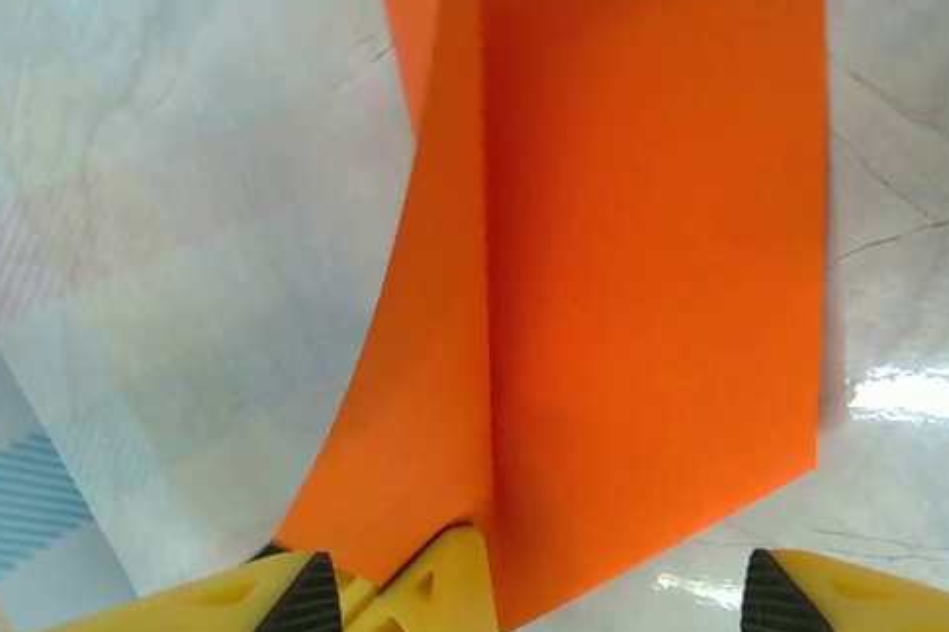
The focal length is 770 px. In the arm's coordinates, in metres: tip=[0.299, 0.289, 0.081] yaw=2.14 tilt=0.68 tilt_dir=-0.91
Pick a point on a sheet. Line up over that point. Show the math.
Sheet: pixel (654, 220)
Where the gripper would land: (770, 347)
Offset right in the image ≈ -0.024 m
Offset up in the image ≈ 0.019 m
Image right, in the arm's axes = (cos(yaw), sin(yaw)) = (cos(2.14), sin(2.14)) = (-0.539, 0.842)
Image up, in the arm's axes = (-sin(yaw), cos(yaw)) = (-0.842, -0.539)
Move = offset right · image right + offset up · image up = -0.024 · (-0.539, 0.842) + 0.019 · (-0.842, -0.539) = (-0.003, -0.030) m
Target = tip + move = (0.299, 0.289) + (-0.003, -0.030) = (0.296, 0.259) m
Distance to move = √((-0.003)² + (-0.030)²) = 0.030 m
Lined up already (within 0.02 m)? 0.030 ≥ 0.02, so no
